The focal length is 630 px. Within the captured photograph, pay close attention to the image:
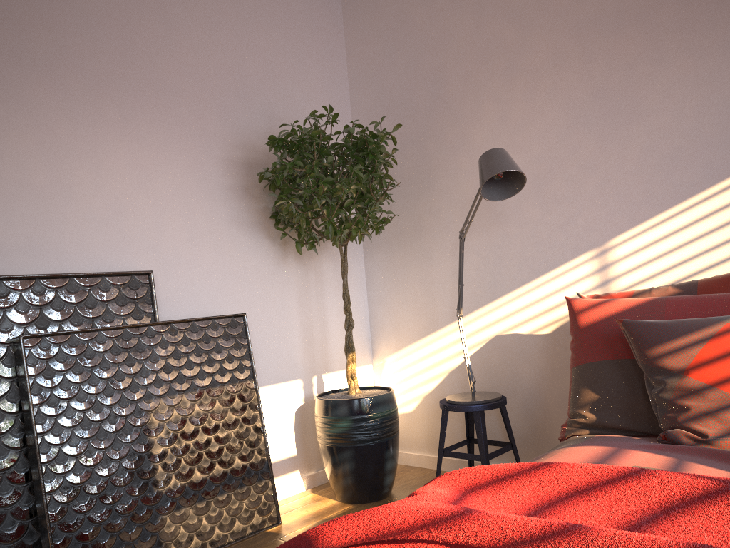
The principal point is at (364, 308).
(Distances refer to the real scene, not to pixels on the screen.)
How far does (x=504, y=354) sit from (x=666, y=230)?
1008mm

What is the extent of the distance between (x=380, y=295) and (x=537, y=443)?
1.28m

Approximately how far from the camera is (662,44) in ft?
8.88

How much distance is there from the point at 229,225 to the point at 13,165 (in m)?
1.02

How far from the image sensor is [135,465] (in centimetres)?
256

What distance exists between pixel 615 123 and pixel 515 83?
0.57m

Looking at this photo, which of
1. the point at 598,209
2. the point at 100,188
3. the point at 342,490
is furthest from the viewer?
the point at 342,490

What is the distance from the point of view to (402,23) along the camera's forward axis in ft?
11.9

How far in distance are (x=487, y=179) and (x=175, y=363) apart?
1540mm

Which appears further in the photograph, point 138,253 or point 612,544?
point 138,253

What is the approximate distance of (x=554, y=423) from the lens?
318 centimetres

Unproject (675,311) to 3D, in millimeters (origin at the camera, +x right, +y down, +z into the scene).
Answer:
(1110, 10, 2256)

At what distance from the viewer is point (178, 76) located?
3.06 meters

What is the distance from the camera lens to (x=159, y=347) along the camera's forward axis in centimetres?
272

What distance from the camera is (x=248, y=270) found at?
3.31m

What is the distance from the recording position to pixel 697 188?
2.66 meters

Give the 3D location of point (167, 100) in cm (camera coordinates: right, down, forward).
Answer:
(-94, -99, 301)

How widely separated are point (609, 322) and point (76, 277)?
6.90 feet

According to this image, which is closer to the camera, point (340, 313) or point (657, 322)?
point (657, 322)

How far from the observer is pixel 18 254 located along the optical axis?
249 centimetres

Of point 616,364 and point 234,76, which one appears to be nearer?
point 616,364

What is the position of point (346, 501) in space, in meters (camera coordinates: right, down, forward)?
(-0.09, 0.98, 3.21)

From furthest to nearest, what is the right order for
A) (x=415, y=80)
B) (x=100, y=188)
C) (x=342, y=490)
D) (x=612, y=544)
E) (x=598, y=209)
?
(x=415, y=80) → (x=342, y=490) → (x=598, y=209) → (x=100, y=188) → (x=612, y=544)
